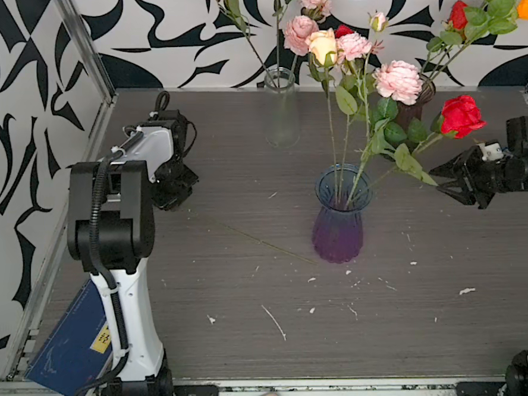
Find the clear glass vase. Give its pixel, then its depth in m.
(281, 103), 1.047 m
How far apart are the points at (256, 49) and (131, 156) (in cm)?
42.2
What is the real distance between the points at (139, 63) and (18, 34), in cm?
33.3
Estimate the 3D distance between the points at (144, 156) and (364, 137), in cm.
35.6
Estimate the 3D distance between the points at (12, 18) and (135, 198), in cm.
57.5
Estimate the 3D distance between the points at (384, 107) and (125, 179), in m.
0.401
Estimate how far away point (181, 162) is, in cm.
86.4
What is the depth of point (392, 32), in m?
1.152
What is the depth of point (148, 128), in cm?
75.8
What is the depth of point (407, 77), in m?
0.692
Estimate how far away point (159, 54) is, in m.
1.197
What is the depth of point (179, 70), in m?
1.245
